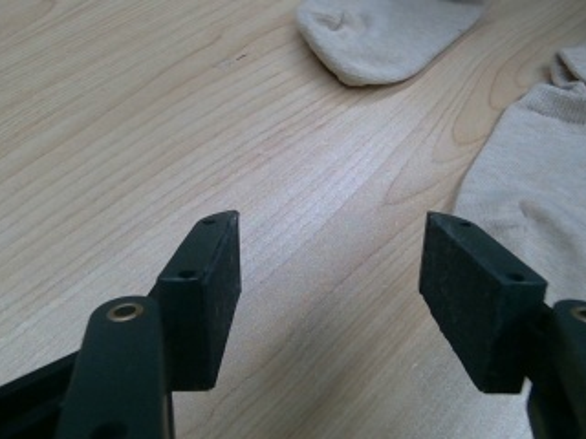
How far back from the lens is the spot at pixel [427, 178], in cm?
16.3 centimeters.

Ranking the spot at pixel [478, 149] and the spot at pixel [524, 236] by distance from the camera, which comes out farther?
The spot at pixel [478, 149].

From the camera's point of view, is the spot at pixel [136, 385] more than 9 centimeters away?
Nope.

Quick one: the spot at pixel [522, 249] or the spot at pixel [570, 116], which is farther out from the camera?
The spot at pixel [570, 116].

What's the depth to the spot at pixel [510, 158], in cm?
16.4 centimeters.

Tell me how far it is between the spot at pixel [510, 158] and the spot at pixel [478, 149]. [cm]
1.3 centimeters.

